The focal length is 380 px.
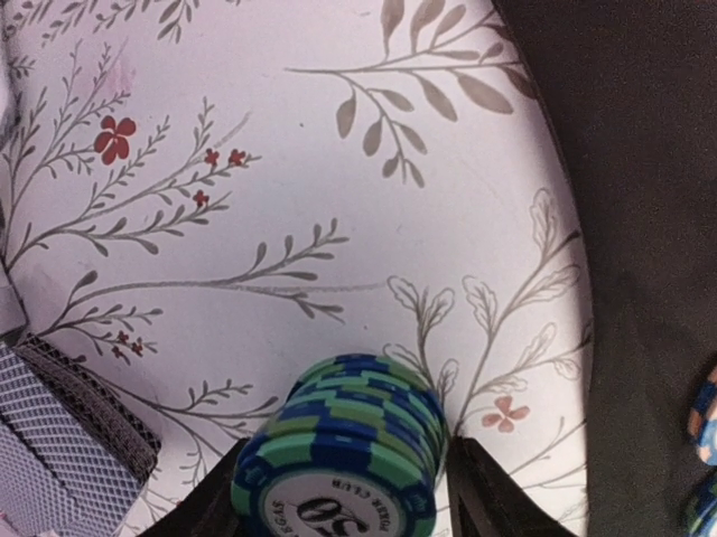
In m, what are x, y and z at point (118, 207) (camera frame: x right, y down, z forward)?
(-0.064, -0.015, 0.088)

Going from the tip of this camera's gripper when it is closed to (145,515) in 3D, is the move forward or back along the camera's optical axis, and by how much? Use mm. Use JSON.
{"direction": "forward", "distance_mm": 22}

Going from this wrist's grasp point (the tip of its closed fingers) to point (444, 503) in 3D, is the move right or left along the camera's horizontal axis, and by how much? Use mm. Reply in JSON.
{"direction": "right", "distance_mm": 26}

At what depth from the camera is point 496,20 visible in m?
0.070

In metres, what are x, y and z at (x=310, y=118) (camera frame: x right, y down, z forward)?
(-0.010, -0.032, 0.079)

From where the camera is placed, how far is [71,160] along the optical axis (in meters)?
0.087

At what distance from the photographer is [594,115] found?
2.63 inches

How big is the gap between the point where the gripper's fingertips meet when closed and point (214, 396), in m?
0.042

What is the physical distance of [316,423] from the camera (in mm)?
62

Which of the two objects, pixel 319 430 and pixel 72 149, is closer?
pixel 319 430

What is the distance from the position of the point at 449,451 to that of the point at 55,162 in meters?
0.142

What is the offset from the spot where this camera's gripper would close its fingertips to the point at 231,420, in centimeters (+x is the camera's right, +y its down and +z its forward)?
(-3.6, -0.8, 0.4)

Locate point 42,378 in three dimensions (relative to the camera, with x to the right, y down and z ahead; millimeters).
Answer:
(-91, 33, 81)

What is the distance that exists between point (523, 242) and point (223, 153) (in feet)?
0.235

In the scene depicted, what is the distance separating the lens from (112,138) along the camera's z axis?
0.278ft

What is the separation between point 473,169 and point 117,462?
117 mm

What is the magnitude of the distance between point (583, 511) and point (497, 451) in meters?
0.050

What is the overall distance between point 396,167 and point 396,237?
0.050 ft

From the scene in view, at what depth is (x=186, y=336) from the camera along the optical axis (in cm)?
9.4

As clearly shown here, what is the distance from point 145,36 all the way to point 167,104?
0.023m

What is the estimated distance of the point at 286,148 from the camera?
8.1 centimetres

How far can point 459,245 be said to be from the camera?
3.23 inches

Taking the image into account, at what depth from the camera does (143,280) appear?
9.2 centimetres

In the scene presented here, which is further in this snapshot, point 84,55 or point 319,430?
point 84,55
